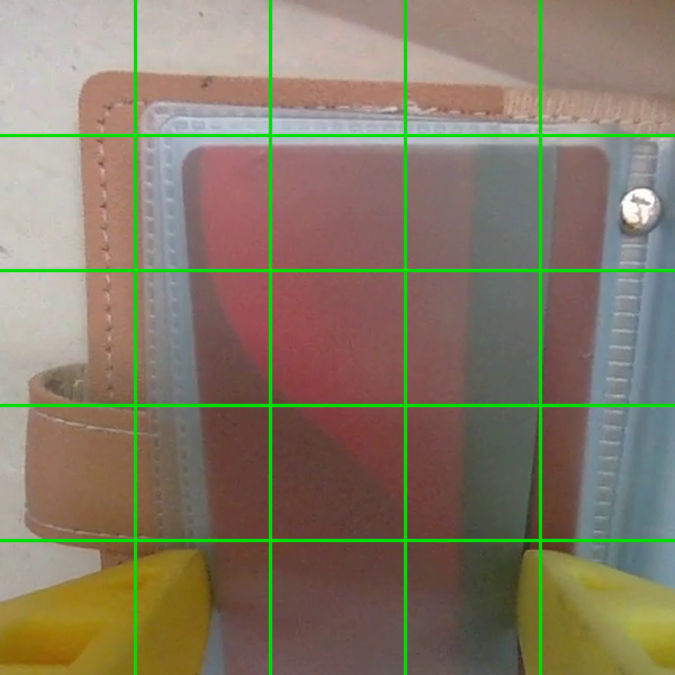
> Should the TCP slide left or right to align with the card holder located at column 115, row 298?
left
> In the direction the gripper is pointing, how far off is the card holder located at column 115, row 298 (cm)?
1.9
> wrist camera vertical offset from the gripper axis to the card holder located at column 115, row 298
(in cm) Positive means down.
-3.8
